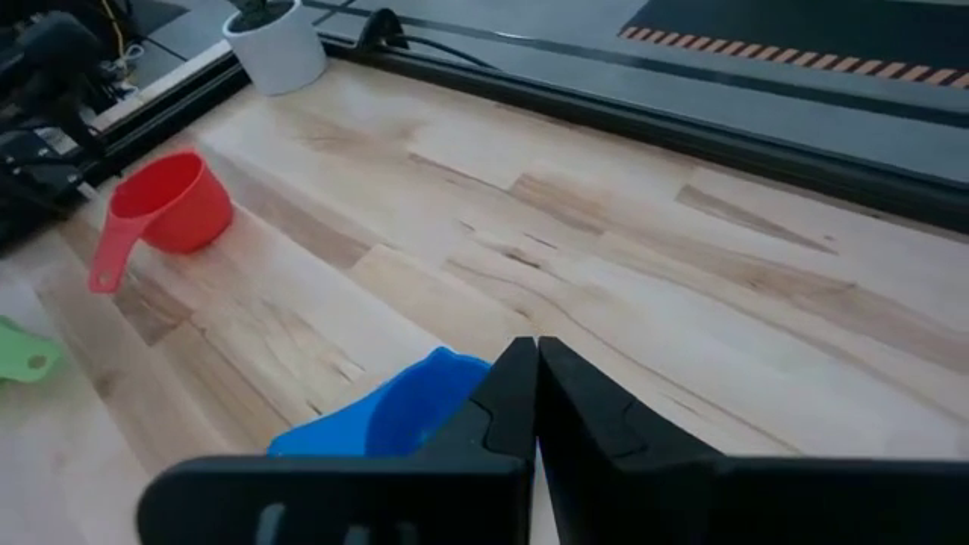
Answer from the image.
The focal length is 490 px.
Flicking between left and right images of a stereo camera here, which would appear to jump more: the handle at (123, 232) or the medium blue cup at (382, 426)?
The medium blue cup.
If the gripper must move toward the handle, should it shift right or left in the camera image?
Left.
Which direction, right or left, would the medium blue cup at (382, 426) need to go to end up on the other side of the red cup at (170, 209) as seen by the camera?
Left.
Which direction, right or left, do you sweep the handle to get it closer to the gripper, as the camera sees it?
Right.
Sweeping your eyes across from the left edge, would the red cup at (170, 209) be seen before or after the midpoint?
Before.
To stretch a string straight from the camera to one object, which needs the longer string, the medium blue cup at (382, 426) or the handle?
The handle.
